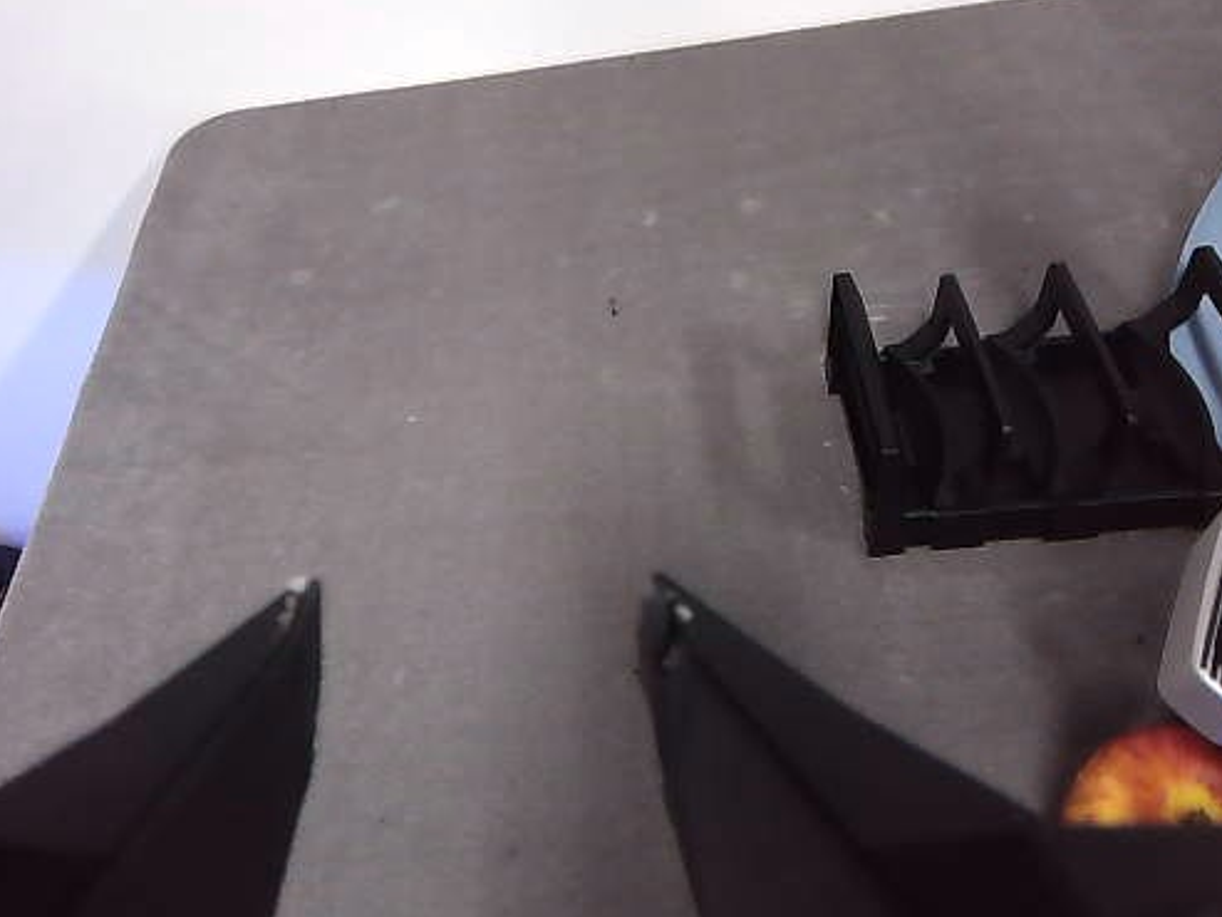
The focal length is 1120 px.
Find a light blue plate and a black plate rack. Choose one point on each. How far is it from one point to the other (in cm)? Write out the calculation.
Light blue plate: pixel (1203, 348), depth: about 56.2 cm
Black plate rack: pixel (950, 449), depth: about 54.9 cm
Offset in the image plane: about 14.0 cm
Depth offset = 56.2 - 54.9 = 1.3 cm
Straight-line distance = sqrt(offset in the image plane^2 + depth offset^2) = sqrt(14.0^2 + 1.3^2) = 14.1 cm
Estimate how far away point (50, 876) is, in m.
0.07
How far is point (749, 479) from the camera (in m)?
0.59
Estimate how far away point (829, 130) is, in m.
0.77
